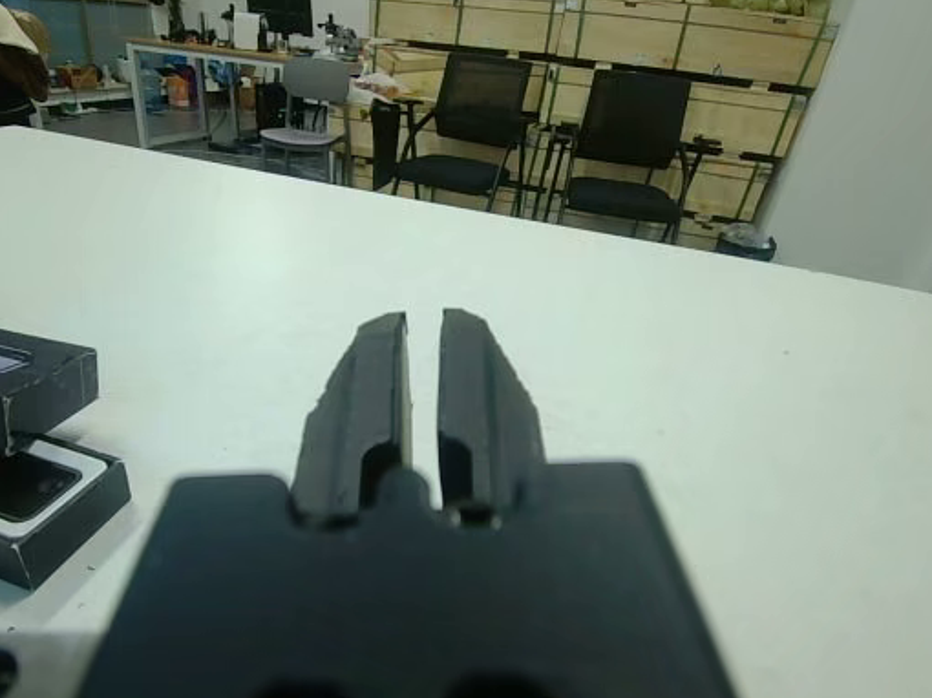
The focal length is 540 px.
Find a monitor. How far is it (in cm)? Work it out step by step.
Position in the image: (285, 4)
Edges: (249, 8), (309, 8)
Span in the image = 309 - 249 = 60 px
Physical span ≈ 42.0 cm
Depth = focal length * physical span / span in the image = 540 * 42.0 / 60 = 378.0 cm
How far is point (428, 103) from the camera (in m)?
2.701
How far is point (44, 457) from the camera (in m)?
0.211
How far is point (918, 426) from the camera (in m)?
0.332
